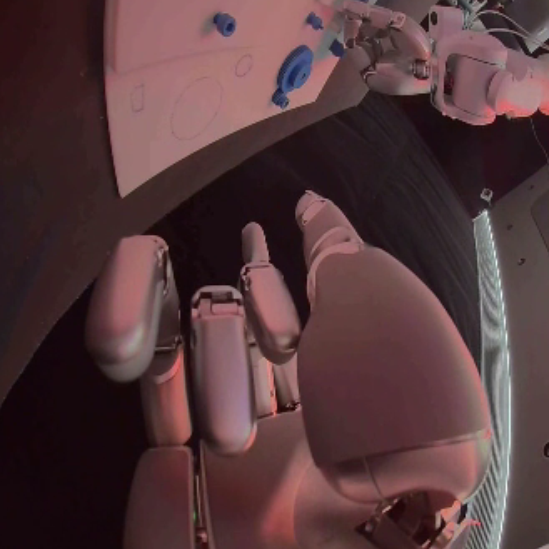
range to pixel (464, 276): 1520 mm
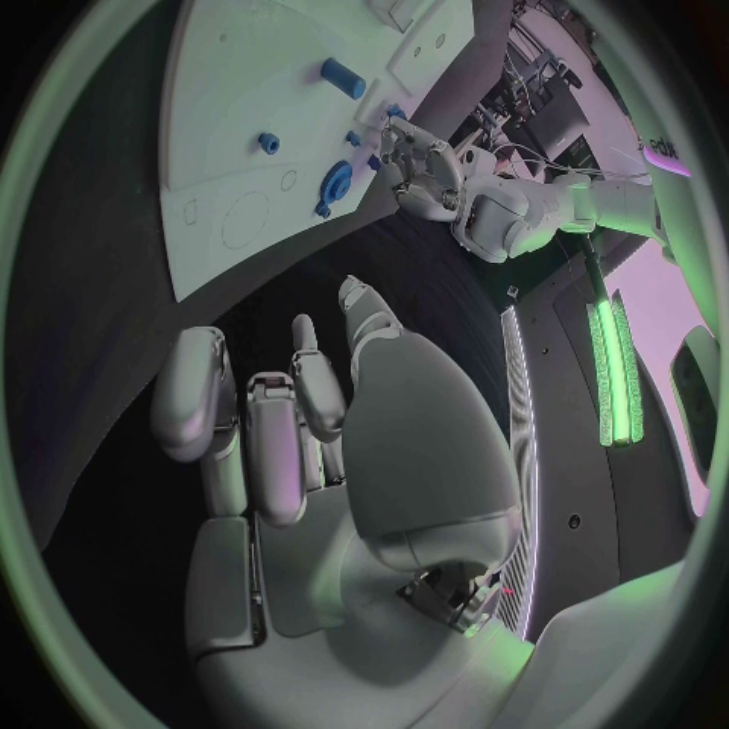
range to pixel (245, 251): 218 mm
